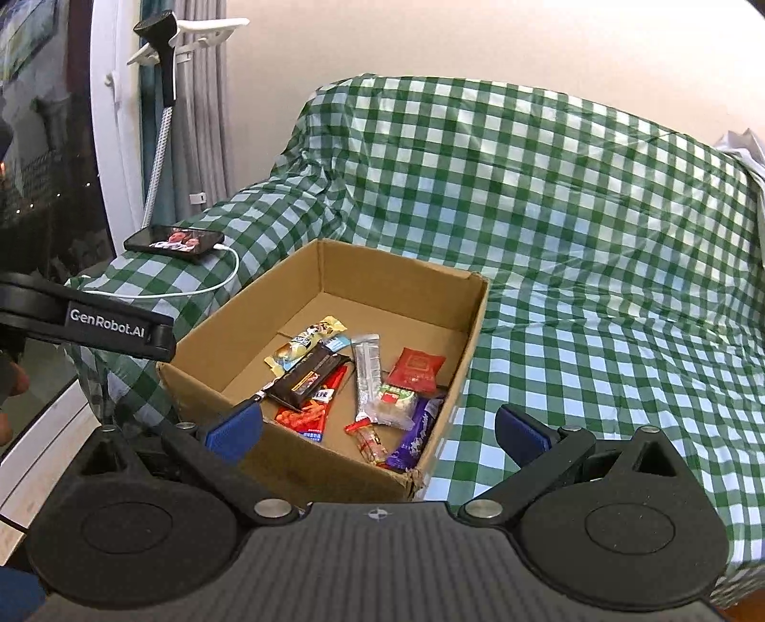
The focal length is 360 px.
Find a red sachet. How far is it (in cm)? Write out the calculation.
Pixel: (415, 370)
Opposite edges: (395, 364), (435, 376)
Size in pixels = √((435 - 395)² + (376 - 364)²) = 42 px
Actual size ≈ 5.0 cm
Distance = focal length × actual size / size in pixels = 360 × 5.0 / 42 = 42.9 cm
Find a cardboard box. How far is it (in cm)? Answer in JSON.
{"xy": [429, 307], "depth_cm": 55.3}
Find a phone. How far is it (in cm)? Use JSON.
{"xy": [179, 242], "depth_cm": 45.3}
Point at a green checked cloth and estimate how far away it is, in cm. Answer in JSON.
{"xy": [612, 232], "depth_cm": 66.4}
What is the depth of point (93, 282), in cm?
36.2
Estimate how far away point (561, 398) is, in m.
0.475
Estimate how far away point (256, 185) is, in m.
0.708
